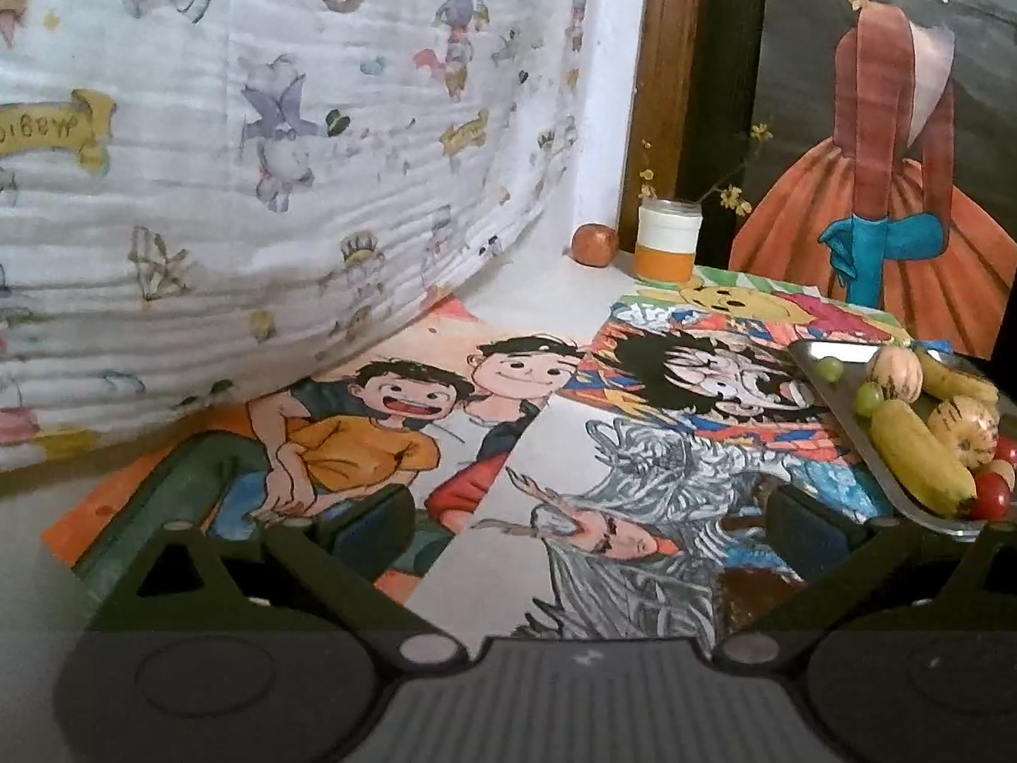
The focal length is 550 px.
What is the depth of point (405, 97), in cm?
29.7
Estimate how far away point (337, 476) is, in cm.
23.9
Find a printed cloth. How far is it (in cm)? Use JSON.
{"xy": [252, 102], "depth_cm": 19.3}
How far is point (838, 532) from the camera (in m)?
0.10
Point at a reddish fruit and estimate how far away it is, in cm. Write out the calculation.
Location: (593, 243)
Edge pixels: (570, 245), (617, 245)
Apparent size = 617 − 570 = 47 px
Real size ≈ 6.6 cm
Distance from the camera = focal length × real size ÷ apparent size = 550 × 6.6 ÷ 47 = 77.2 cm
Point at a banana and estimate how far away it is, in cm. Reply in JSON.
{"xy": [918, 458], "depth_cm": 28.0}
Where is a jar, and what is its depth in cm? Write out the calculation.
Location: (668, 239)
Edge pixels: (636, 236), (696, 246)
Apparent size = √((696 − 636)² + (246 − 236)²) = 61 px
Real size ≈ 8.0 cm
Distance from the camera = focal length × real size ÷ apparent size = 550 × 8.0 ÷ 61 = 72.1 cm
